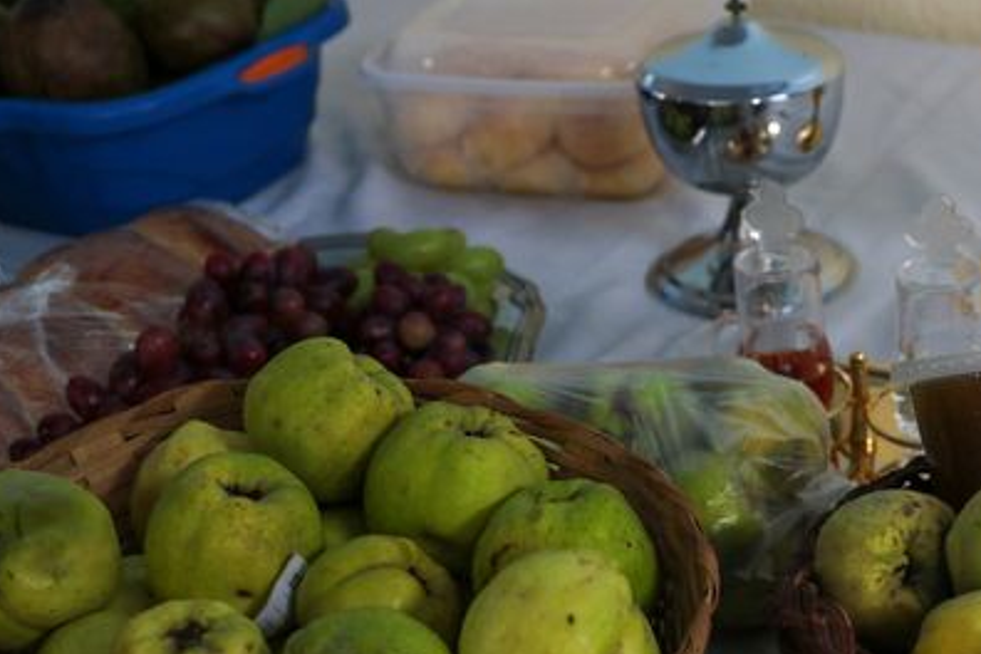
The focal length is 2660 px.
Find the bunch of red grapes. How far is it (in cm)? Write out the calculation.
Position in the image: (281, 320)
Endpoints: (8, 449), (464, 296)
Size in the image = √((464 - 8)² + (449 - 296)²) = 481 px
True size ≈ 26.2 cm
Distance from the camera = focal length · true size / size in the image = 2660 · 26.2 / 481 = 144.9 cm
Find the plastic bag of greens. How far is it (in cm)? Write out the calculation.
Position in the image: (707, 452)
Endpoints: (479, 367), (811, 521)
Size in the image = √((811 - 479)² + (521 - 367)²) = 366 px
True size ≈ 18.0 cm
Distance from the camera = focal length · true size / size in the image = 2660 · 18.0 / 366 = 130.8 cm
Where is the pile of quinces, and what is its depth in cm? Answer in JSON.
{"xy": [315, 585], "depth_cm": 113.8}
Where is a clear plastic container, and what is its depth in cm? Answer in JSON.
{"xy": [538, 78], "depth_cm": 173.6}
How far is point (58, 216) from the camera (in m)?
1.736
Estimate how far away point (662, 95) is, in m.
1.596
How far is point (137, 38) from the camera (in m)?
1.718
